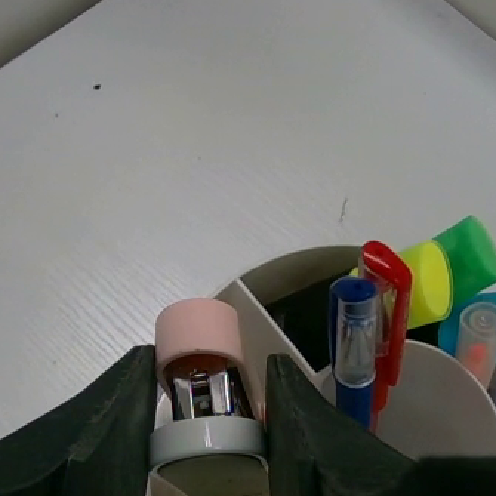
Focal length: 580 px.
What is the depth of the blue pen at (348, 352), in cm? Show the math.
Real size ≈ 1.2 cm
Opposite edges: (330, 352), (375, 352)
Size in pixels = 375 - 330 = 45 px
Depth = focal length · real size / size in pixels = 580 · 1.2 / 45 = 15.5 cm
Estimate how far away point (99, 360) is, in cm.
27.2
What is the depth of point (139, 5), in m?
0.35
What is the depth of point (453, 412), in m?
0.18
